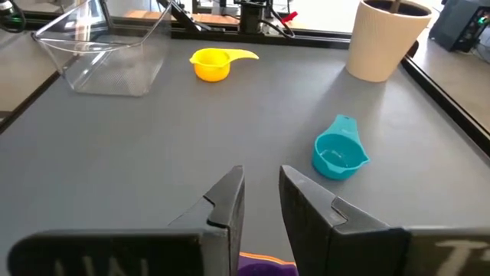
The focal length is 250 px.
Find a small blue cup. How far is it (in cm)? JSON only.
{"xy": [339, 153], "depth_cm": 34.8}
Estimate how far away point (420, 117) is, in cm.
44.3
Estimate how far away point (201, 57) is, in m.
0.493
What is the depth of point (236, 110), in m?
0.419
